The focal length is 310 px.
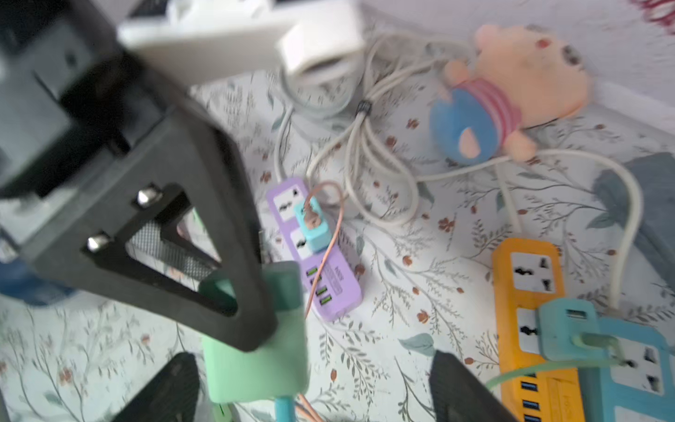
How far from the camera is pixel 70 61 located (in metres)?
0.08

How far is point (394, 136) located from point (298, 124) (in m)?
0.14

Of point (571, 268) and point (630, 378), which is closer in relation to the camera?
point (630, 378)

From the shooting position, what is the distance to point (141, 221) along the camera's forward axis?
9.7cm

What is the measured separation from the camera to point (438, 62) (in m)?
0.45

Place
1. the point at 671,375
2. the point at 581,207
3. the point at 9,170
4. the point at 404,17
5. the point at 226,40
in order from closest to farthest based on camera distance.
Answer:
the point at 9,170, the point at 226,40, the point at 671,375, the point at 581,207, the point at 404,17

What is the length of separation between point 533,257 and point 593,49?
28.1 centimetres

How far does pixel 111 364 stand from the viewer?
34.9cm

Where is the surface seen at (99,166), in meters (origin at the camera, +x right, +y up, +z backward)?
(-0.072, 0.013, -0.089)

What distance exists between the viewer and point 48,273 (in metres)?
0.09

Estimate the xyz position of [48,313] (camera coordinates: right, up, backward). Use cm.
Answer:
(-37.4, -12.4, -38.2)

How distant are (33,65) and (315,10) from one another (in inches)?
3.29

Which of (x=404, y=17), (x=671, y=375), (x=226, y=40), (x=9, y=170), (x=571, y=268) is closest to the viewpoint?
(x=9, y=170)

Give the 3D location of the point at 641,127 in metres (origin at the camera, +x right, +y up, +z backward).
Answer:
(0.376, 0.098, -0.414)

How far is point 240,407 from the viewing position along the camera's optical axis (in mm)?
321

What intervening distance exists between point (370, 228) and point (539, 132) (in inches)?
9.75

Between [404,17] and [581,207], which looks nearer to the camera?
[581,207]

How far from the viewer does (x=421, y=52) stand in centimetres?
45.9

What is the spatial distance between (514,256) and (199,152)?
32.3 centimetres

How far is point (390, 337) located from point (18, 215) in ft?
1.02

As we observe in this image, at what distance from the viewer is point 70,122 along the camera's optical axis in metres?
0.08

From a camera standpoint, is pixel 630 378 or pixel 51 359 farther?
pixel 51 359

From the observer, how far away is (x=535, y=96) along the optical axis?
1.149 feet
